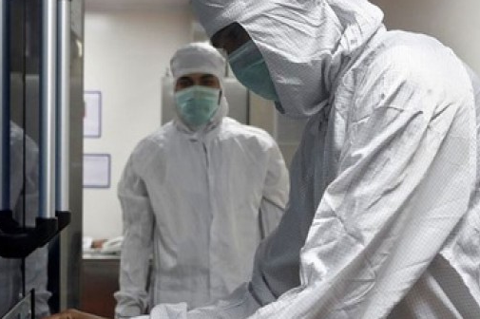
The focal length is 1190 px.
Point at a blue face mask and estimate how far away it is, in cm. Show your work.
Position in the image: (253, 70)
Endpoints: (238, 48), (276, 101)
Apparent size = sqrt((276 - 238)^2 + (101 - 48)^2) = 65 px
True size: about 10.4 cm
Depth = focal length * true size / apparent size = 1190 * 10.4 / 65 = 190.4 cm
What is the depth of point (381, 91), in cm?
167.0
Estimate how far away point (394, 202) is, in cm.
161.6
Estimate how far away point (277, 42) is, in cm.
180.5
